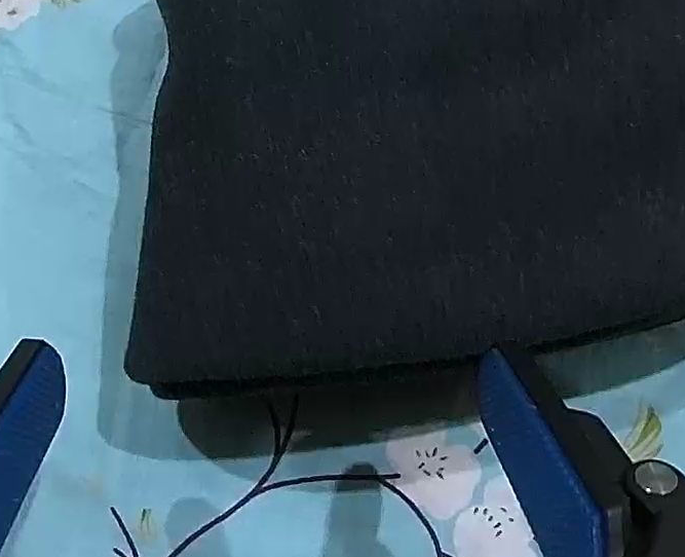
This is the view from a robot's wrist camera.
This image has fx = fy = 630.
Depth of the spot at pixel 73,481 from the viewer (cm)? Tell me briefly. The distance from the camera to the spot at pixel 73,481 is 16.3 cm.
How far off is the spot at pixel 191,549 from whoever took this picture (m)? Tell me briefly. In this image, the depth of the spot at pixel 191,549 is roughly 0.160 m.
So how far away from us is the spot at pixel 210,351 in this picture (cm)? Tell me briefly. The distance between the lens and the spot at pixel 210,351 is 14.0 cm.
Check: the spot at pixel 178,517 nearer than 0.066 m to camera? Nope
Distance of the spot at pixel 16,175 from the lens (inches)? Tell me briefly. Seen from the camera, the spot at pixel 16,175 lies at a depth of 8.1 in.
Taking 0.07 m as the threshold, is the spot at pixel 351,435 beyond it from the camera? Yep
